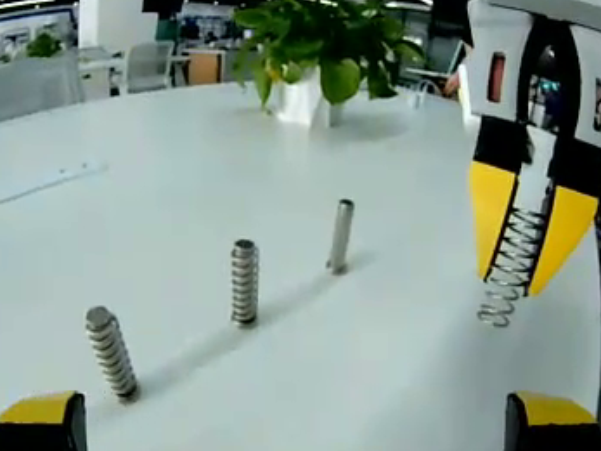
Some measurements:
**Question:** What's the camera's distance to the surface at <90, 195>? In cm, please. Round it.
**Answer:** Around 36 cm.

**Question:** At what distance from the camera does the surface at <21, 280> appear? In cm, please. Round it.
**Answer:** Around 23 cm.

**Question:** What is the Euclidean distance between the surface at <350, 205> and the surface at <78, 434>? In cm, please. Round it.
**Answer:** Around 22 cm.

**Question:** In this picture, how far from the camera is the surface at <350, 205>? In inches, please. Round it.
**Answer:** Around 10 in.

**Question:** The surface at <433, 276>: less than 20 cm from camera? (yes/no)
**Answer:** No.

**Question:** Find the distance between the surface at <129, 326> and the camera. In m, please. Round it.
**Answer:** Around 0.21 m.

